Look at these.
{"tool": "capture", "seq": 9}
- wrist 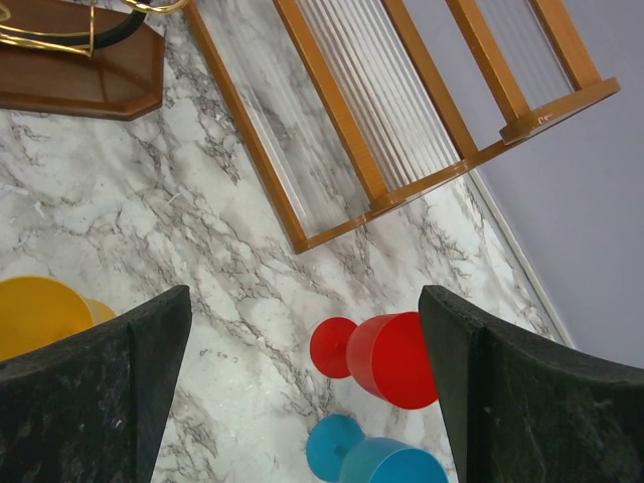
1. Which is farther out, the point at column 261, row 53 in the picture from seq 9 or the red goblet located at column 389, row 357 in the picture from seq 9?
the point at column 261, row 53 in the picture from seq 9
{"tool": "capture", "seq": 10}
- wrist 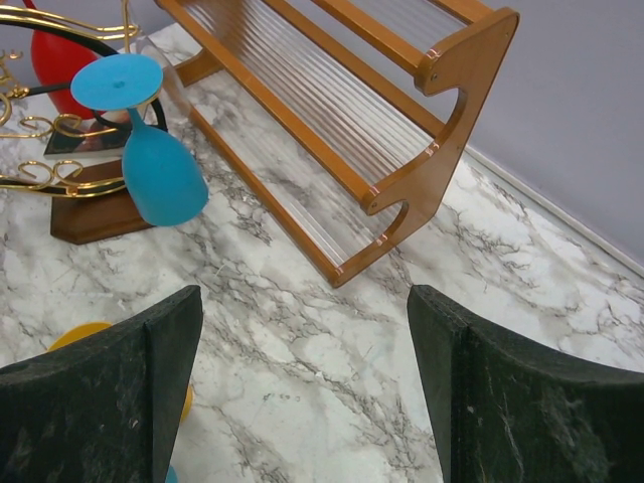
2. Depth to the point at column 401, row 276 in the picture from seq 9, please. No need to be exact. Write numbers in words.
fifty-four centimetres
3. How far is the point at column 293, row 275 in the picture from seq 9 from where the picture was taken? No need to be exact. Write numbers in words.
forty-nine centimetres
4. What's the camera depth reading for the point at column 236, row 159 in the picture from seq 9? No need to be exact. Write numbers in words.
forty-nine centimetres
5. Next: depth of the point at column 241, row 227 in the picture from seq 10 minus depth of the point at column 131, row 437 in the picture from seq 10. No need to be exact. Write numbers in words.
forty-eight centimetres
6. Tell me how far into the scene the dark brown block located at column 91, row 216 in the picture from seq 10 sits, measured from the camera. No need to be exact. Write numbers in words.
fifty-seven centimetres
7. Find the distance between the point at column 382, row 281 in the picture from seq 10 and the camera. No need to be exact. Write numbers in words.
fifty-three centimetres
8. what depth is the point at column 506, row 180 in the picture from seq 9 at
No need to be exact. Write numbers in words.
sixty-one centimetres
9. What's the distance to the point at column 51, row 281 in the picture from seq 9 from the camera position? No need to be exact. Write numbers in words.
twenty-six centimetres
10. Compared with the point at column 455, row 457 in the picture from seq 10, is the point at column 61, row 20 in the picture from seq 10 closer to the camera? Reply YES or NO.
NO
